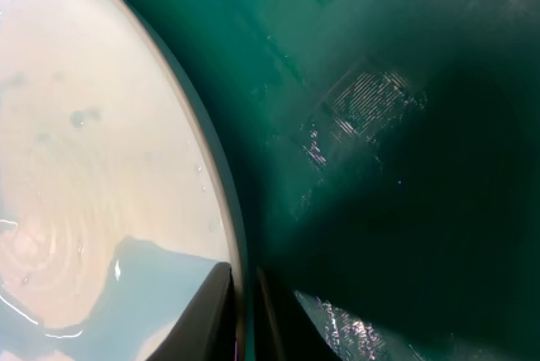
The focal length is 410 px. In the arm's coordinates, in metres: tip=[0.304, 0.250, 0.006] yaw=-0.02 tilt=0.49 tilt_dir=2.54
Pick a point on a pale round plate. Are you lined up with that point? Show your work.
Pale round plate: pixel (39, 213)
Where the gripper would land: (250, 277)
Offset right in the picture ≈ -0.079 m
Offset up in the picture ≈ 0.001 m
Picture right, in the arm's axes = (cos(yaw), sin(yaw)) = (cos(-0.02), sin(-0.02)) = (1.000, -0.020)
Picture up, in the arm's axes = (-sin(yaw), cos(yaw)) = (0.020, 1.000)
Move = offset right * picture right + offset up * picture up = -0.079 * (1.000, -0.020) + 0.001 * (0.020, 1.000) = (-0.079, 0.003) m
Goal = tip + move = (0.304, 0.250) + (-0.079, 0.003) = (0.225, 0.253) m
Distance to move = sqrt((-0.079)^2 + 0.003^2) = 0.079 m
Lined up (within 0.02 m)? 0.079 >= 0.02, so no
